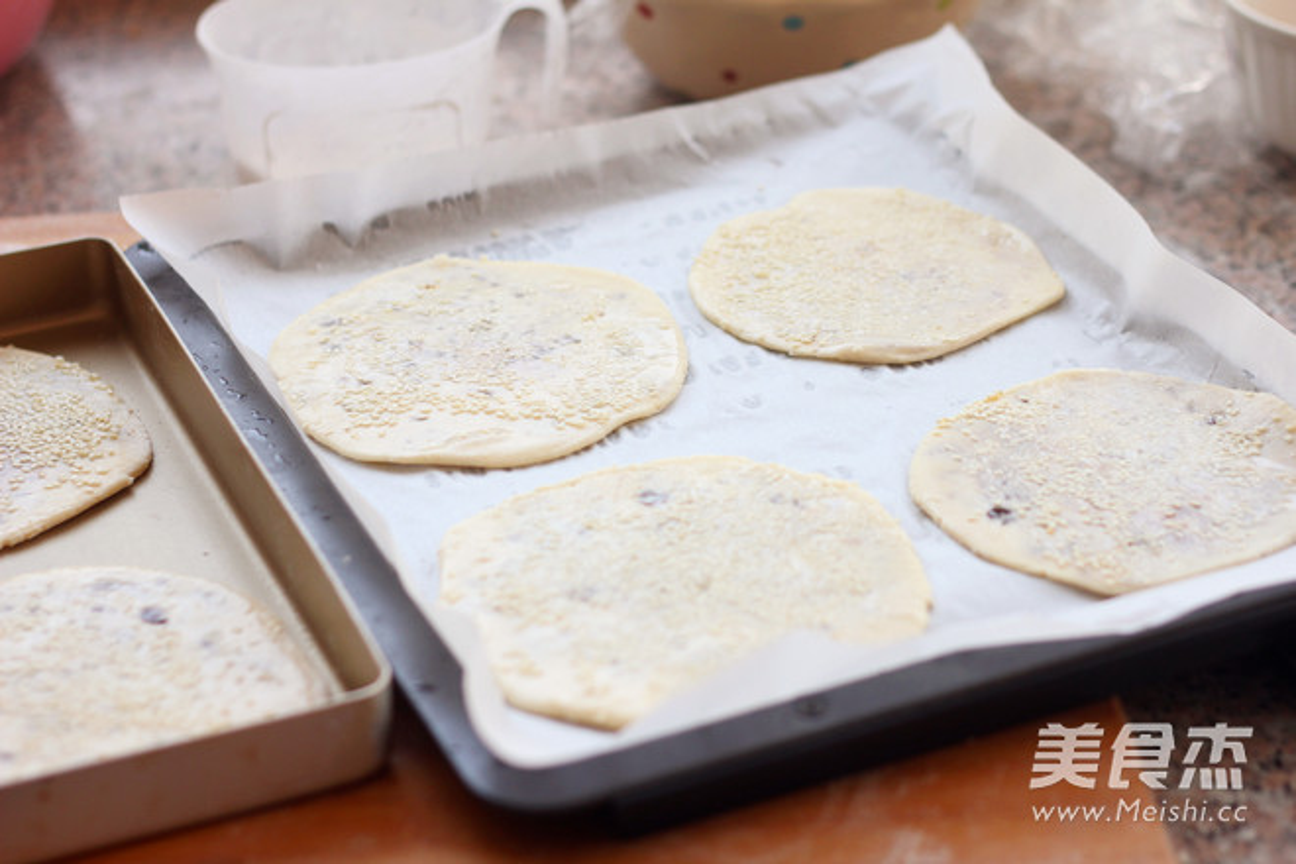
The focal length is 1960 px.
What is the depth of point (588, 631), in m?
0.553
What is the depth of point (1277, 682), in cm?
56.0
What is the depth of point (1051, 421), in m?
0.641
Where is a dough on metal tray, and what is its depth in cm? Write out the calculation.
Position in the image: (670, 578)
Edge pixels: (438, 601), (914, 550)
Size in pixels = sqrt((914 - 438)^2 + (601 - 550)^2) = 479 px
Actual size: about 14.0 cm
Depth = focal length * actual size / size in pixels = 1960 * 14.0 / 479 = 57.3 cm
